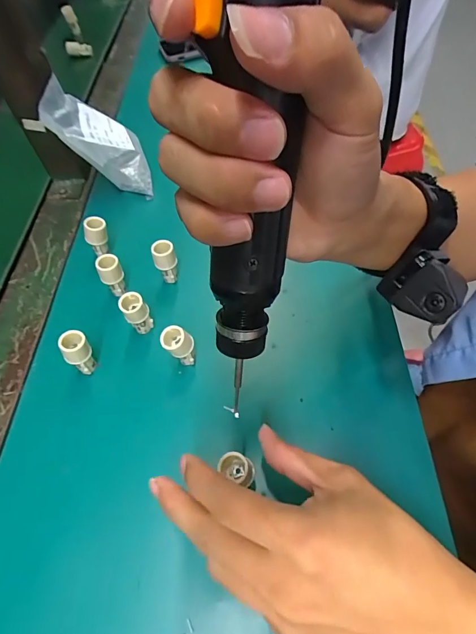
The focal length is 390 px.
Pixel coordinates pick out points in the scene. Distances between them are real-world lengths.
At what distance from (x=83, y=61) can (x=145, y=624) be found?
2.657 ft

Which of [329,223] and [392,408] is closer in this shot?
[329,223]

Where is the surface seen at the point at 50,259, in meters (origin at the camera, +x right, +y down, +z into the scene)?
(-0.187, -0.058, 0.385)

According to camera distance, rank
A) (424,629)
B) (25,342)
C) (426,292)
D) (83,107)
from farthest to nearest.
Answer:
1. (83,107)
2. (25,342)
3. (426,292)
4. (424,629)

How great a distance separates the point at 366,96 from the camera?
0.127 metres

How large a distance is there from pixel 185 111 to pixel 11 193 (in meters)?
0.437

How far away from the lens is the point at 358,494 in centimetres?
18.7

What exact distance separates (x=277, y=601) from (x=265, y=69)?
0.195 metres

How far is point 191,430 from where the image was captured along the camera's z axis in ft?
0.971

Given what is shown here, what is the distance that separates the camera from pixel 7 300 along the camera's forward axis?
35.9cm

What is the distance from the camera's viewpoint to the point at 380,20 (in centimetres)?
58.5

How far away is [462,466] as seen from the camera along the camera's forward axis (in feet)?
1.010

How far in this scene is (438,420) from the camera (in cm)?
35.2

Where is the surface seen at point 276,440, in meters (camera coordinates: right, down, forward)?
(0.022, 0.071, 0.223)

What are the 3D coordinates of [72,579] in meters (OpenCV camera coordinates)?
(-0.102, 0.162, 0.238)

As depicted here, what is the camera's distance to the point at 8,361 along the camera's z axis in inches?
12.68

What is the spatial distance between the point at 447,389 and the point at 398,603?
0.227 m

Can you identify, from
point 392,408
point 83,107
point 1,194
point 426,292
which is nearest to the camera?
point 426,292

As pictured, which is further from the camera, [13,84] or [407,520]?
[13,84]

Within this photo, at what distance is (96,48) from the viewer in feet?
3.316

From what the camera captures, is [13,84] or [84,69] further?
[84,69]

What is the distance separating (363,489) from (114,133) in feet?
1.393

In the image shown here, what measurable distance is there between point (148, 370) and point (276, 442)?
0.466ft
